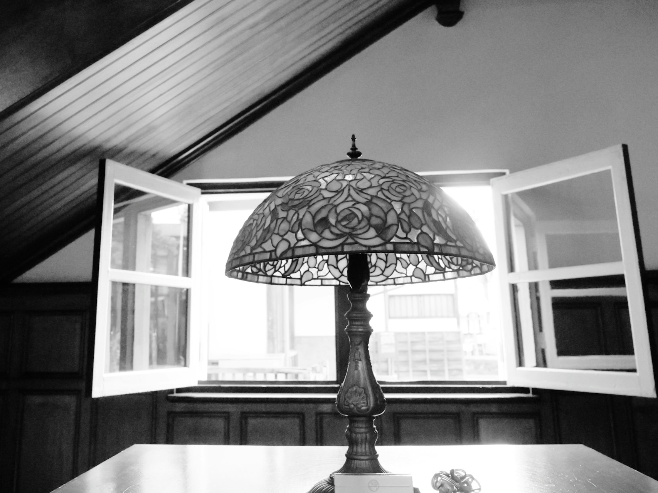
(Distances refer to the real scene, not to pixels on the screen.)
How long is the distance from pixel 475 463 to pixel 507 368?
197cm

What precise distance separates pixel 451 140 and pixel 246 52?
4.68ft

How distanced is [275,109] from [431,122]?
90cm

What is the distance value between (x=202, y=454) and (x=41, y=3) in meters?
1.47

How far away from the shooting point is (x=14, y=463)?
147 inches

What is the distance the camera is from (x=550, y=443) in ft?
12.1

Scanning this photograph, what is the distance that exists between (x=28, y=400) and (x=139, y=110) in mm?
1848

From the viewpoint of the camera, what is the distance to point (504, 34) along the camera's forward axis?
4.00 meters

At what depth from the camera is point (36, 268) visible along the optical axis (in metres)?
3.86

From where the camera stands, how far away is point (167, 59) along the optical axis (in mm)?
2548

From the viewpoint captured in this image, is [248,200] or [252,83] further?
[248,200]

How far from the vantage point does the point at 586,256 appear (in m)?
3.66

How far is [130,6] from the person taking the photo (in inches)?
81.7

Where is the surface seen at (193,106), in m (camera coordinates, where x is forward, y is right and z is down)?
(3.28, -0.66, -0.68)

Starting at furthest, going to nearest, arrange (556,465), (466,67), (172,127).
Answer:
1. (466,67)
2. (172,127)
3. (556,465)

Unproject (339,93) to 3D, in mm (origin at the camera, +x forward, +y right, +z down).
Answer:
(3968, 56, -901)

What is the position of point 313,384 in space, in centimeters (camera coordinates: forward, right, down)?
(391, -10, 73)

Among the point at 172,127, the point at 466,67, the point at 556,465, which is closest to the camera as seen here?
the point at 556,465

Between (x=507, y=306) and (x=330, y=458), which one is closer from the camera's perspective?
(x=330, y=458)

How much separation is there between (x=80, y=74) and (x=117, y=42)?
186 mm

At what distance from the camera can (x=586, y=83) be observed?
3950 mm

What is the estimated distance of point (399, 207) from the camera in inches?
47.6
